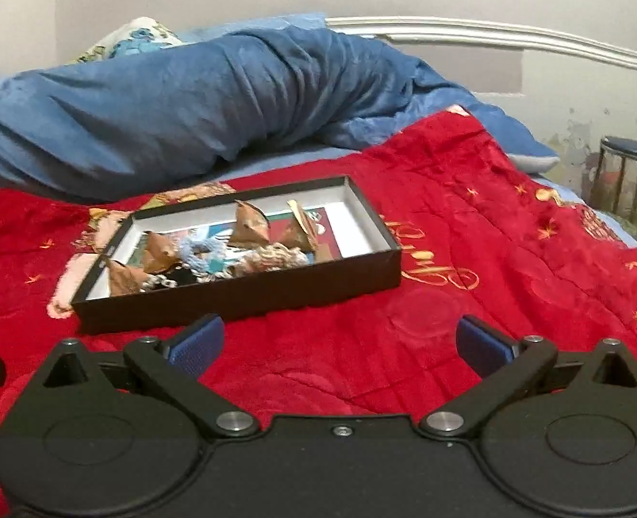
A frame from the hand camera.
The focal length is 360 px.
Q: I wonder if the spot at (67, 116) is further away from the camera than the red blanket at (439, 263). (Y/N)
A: Y
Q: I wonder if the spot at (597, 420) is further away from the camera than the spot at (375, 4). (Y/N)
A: N
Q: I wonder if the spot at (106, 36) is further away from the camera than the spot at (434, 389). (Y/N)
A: Y
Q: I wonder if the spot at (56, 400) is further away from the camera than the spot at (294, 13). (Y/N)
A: N
